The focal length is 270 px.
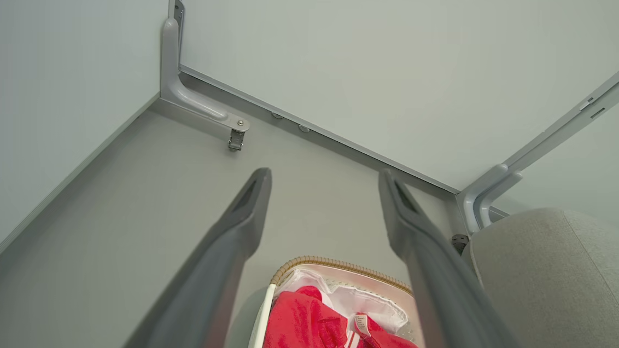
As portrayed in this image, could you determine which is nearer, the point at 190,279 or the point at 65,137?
the point at 190,279

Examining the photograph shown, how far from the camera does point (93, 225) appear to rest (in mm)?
466

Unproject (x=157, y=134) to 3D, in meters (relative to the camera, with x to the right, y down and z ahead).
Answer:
(-0.355, -0.093, 0.627)

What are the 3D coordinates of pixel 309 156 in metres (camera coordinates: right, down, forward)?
(0.001, -0.053, 0.788)

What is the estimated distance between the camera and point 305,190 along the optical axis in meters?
0.705

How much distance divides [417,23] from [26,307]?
82.4 centimetres

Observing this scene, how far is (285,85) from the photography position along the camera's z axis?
2.232ft

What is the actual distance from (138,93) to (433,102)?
664 millimetres

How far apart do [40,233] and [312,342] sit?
0.463 m

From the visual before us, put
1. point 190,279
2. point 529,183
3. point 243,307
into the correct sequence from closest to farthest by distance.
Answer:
point 190,279 < point 243,307 < point 529,183

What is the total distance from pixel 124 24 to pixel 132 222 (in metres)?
0.333

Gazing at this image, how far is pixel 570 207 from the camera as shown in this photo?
0.857 metres

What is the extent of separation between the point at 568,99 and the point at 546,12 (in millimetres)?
246

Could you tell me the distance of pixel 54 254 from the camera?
420 millimetres

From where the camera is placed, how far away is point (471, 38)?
0.542 meters

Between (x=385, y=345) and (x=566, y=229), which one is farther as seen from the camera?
(x=566, y=229)

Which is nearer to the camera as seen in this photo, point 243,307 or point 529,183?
point 243,307

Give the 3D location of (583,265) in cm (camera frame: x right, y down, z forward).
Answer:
(49.0, 16.6, 44.7)

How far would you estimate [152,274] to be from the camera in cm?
45.9

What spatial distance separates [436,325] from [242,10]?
26.03 inches

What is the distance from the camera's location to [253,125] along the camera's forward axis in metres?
0.770

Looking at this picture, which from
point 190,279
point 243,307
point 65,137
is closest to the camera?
point 190,279

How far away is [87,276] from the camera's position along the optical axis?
421mm
